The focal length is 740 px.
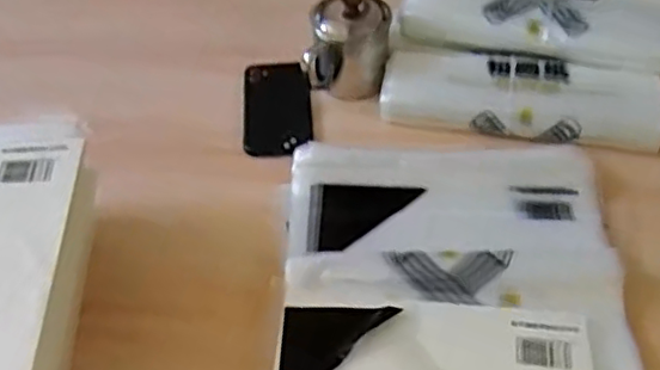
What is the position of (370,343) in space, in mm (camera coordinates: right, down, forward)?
(33, 131, 612)

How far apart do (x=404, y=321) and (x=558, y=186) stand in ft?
0.748

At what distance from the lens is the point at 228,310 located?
71.3 cm

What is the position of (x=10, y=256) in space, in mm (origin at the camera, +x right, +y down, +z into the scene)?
(-236, 52, 539)

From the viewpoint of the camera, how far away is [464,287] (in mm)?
655

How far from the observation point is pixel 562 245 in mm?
689

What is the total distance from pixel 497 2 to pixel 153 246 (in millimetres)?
454

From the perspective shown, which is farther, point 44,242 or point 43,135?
point 43,135

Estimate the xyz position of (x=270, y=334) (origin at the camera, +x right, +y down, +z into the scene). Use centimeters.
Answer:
(-5.2, 13.1, 64.2)

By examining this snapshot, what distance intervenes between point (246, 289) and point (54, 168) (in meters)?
0.221

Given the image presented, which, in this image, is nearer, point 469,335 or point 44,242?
point 44,242

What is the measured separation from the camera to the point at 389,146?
77.6 centimetres

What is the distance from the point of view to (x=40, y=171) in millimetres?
605

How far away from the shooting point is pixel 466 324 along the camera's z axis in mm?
630

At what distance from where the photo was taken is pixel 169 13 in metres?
0.937

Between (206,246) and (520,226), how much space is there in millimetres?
311

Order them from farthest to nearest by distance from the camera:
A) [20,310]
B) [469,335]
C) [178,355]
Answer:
[178,355], [469,335], [20,310]

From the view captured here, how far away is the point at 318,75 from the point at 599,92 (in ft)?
0.997

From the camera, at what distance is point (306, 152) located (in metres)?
0.762

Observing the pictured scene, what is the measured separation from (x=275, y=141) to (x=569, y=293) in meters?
0.338

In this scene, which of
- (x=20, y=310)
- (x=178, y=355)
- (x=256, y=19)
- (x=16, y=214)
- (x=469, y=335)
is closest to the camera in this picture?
(x=20, y=310)

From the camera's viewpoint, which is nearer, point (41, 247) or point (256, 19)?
point (41, 247)

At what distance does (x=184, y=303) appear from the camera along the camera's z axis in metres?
0.726
